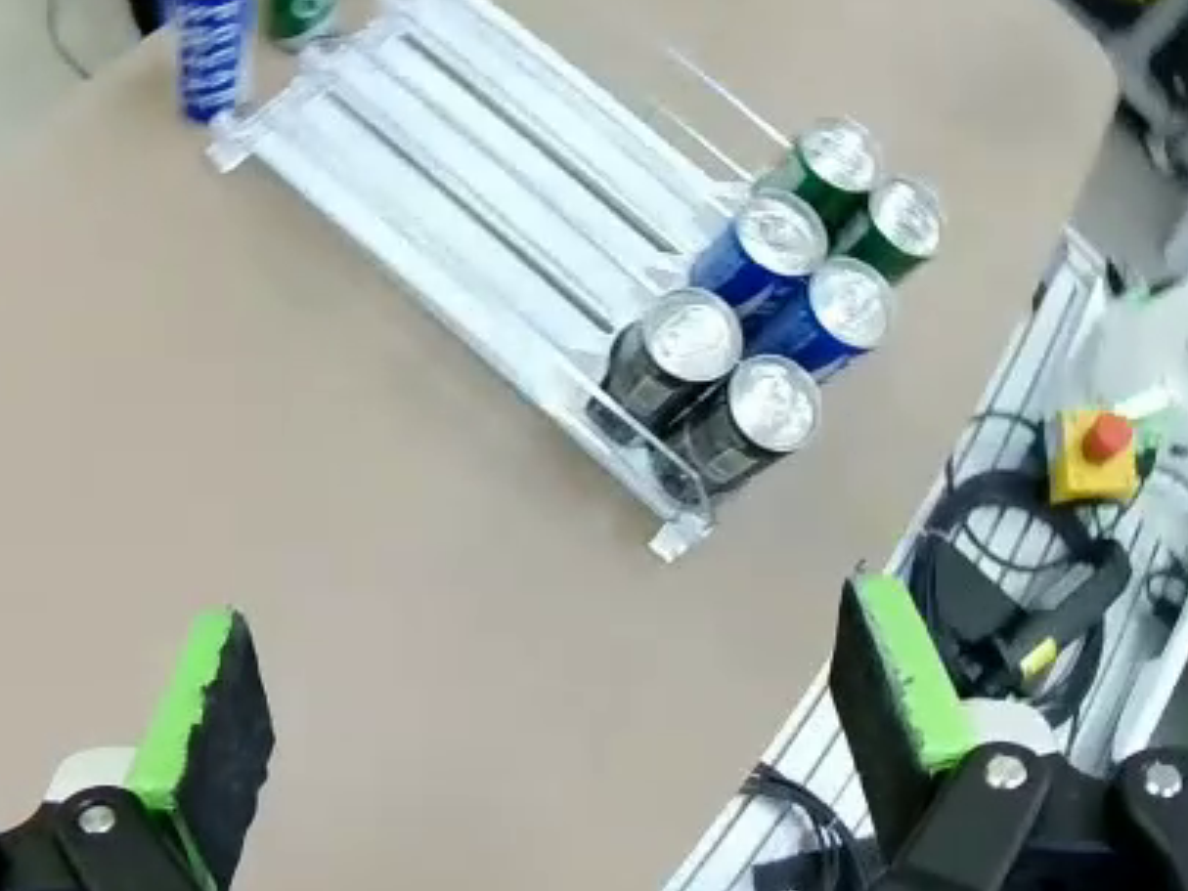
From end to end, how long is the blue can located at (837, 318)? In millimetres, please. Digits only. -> 65
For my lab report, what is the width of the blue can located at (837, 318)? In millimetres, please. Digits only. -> 45
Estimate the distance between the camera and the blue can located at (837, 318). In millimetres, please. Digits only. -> 531
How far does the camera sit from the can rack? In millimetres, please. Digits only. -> 683
